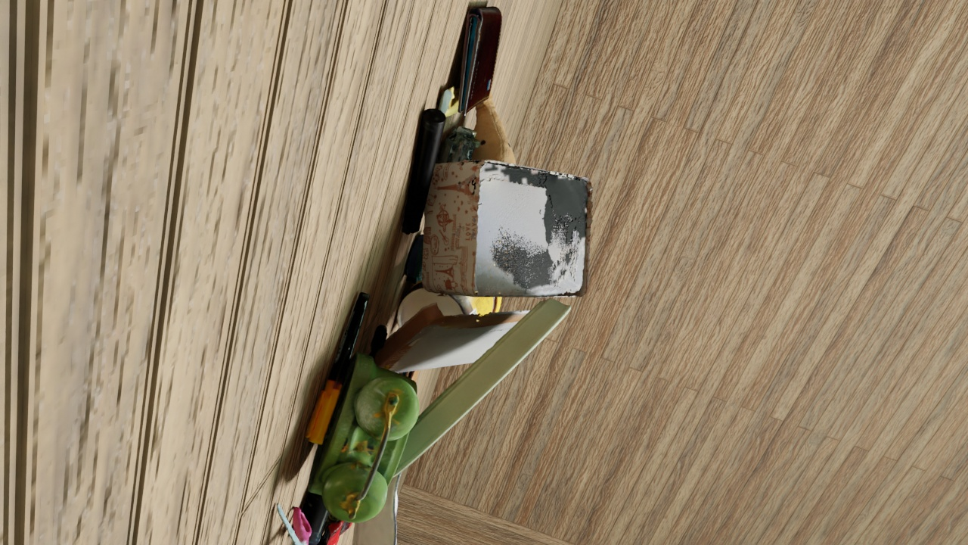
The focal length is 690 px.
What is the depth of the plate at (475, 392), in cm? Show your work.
Edge pixels: (395, 470), (569, 306)
Actual size across the view ≈ 22.5 cm
Apparent size = √((569 − 395)² + (470 − 306)²) = 239 px
Depth = focal length × actual size / apparent size = 690 × 22.5 / 239 = 65.0 cm
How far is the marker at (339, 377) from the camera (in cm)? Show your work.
Edge pixels: (366, 292), (311, 443)
Actual size across the view ≈ 12.7 cm
Apparent size = √((366 − 311)² + (443 − 292)²) = 161 px
Depth = focal length × actual size / apparent size = 690 × 12.7 / 161 = 54.4 cm
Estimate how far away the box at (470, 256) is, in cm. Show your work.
Edge pixels: (377, 363), (589, 181)
Actual size across the view ≈ 29.1 cm
Apparent size = √((589 − 377)² + (363 − 181)²) = 279 px
Depth = focal length × actual size / apparent size = 690 × 29.1 / 279 = 72.0 cm
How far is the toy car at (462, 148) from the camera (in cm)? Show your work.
Edge pixels: (442, 145), (480, 145)
Actual size across the view ≈ 4.1 cm
Apparent size = 480 − 442 = 38 px
Depth = focal length × actual size / apparent size = 690 × 4.1 / 38 = 74.4 cm
